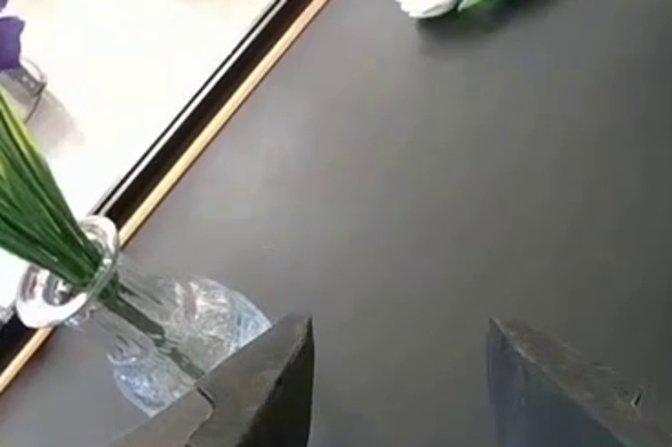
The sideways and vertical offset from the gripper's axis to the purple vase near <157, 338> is 9cm left and 7cm down.
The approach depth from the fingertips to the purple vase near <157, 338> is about 12cm.
